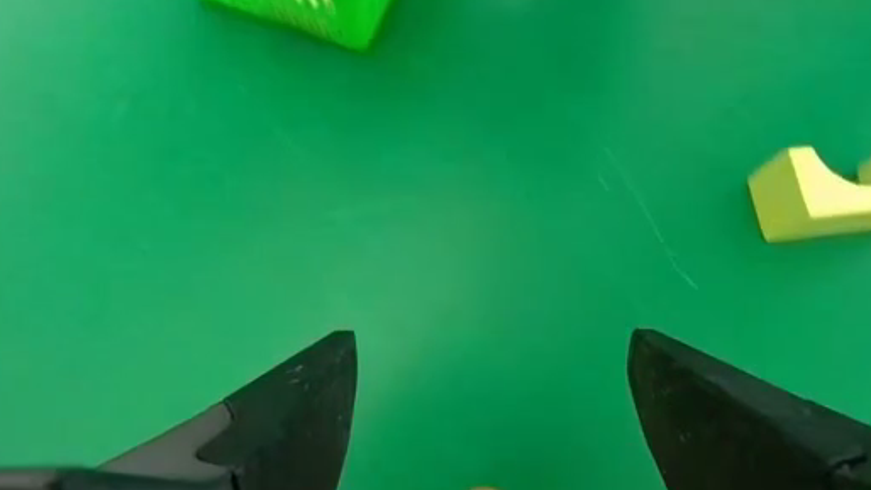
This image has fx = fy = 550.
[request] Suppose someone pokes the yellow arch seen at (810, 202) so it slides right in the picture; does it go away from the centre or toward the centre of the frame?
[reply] Away from the centre.
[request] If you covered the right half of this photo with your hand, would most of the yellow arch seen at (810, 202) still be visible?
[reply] No.
